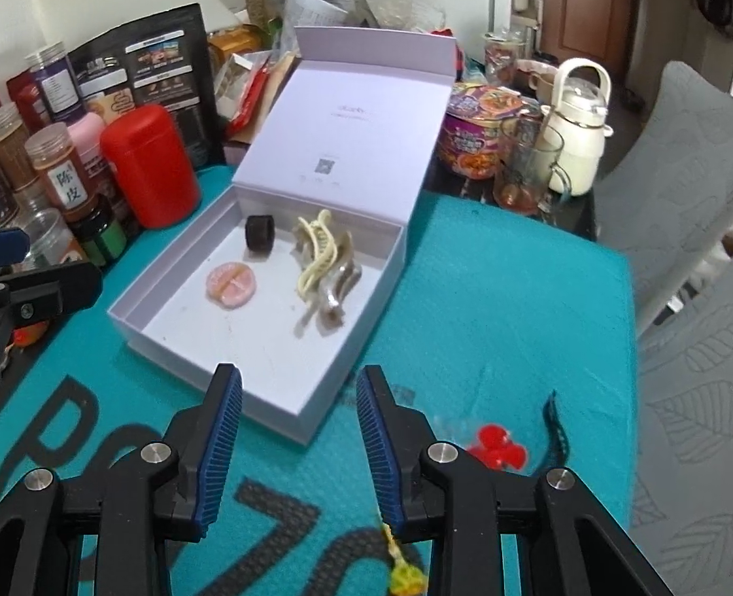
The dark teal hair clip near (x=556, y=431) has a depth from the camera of 31.0 cm.
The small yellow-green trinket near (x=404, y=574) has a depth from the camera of 23.7 cm.
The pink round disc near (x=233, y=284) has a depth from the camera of 41.1 cm.
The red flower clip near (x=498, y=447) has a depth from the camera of 28.8 cm.
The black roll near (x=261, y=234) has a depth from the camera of 42.7 cm.
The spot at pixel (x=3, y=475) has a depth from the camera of 25.6 cm.
